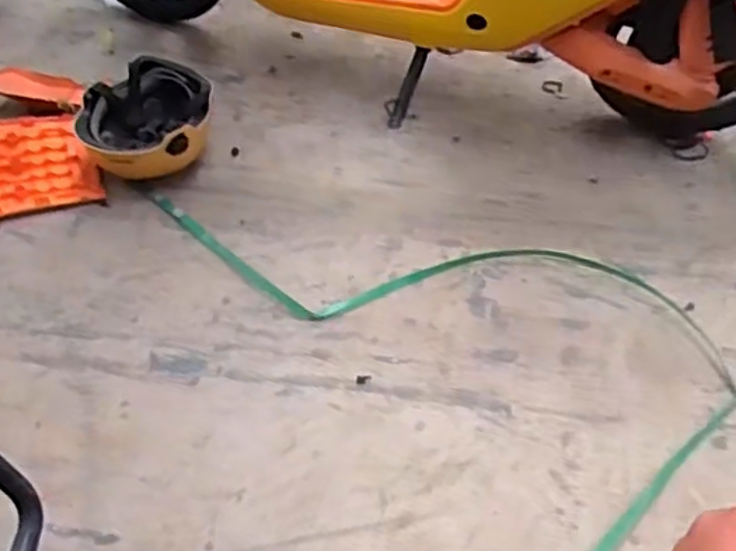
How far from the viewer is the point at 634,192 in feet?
5.266

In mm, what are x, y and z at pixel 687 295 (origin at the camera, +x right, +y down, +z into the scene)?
(547, 35, 1426)

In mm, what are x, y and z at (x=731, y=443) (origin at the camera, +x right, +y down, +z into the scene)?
(514, 240, 1178)

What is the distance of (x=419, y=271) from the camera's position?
1392 mm

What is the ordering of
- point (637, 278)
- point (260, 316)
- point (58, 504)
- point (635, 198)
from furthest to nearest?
point (635, 198) > point (637, 278) > point (260, 316) > point (58, 504)

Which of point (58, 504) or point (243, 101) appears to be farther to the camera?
point (243, 101)

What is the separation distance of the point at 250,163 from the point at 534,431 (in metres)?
0.735

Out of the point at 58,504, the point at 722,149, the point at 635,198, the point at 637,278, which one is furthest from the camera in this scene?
the point at 722,149

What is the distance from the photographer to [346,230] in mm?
1444

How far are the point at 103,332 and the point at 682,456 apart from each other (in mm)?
862

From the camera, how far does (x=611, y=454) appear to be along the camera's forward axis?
45.52 inches

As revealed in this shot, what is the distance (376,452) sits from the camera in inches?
42.94

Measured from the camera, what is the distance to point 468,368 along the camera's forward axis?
123.5cm

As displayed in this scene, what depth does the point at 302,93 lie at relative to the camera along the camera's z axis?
1.752m

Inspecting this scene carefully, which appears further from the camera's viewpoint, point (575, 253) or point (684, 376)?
point (575, 253)

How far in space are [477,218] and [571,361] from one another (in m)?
0.340

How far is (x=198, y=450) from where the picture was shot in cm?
107.8

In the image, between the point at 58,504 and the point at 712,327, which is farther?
the point at 712,327

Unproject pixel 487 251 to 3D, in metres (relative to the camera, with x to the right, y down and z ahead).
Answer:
(0.207, -0.041, 1.432)

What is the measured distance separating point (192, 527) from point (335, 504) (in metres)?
0.184

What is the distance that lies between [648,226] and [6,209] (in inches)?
45.76

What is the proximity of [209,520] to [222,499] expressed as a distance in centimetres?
3.6

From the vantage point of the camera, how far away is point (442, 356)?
1.242m
